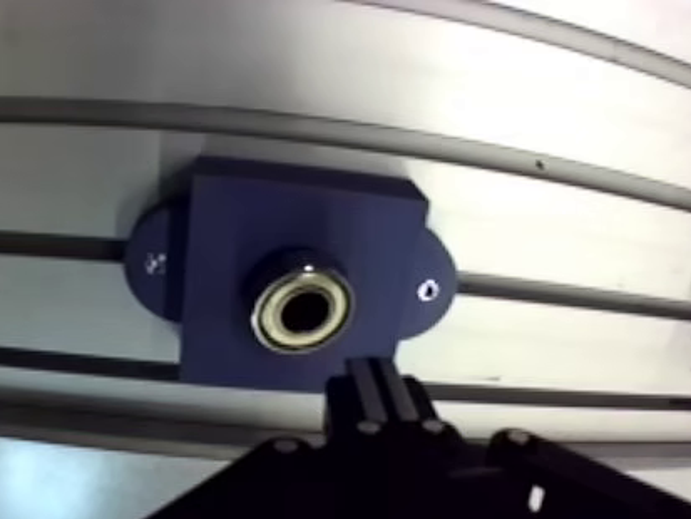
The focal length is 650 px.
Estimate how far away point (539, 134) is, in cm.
20.7
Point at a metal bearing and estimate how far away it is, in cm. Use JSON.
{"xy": [301, 310], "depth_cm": 20.7}
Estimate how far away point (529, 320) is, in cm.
24.4
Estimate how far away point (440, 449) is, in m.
0.127
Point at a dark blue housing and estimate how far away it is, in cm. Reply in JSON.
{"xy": [236, 218], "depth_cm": 19.7}
